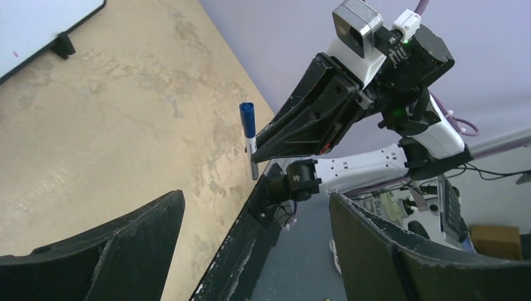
(1) Which is closer to your fingertips, the blue-and-white marker or the whiteboard @ 34,19?
Solution: the blue-and-white marker
